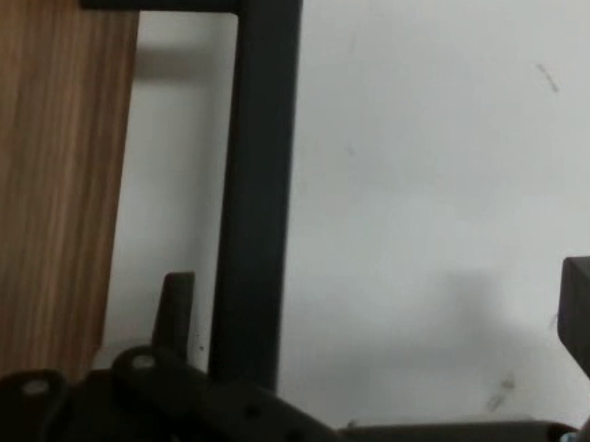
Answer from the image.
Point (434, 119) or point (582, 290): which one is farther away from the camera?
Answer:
point (434, 119)
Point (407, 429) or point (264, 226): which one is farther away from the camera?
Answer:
point (264, 226)
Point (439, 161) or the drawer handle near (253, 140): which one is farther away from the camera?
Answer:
point (439, 161)
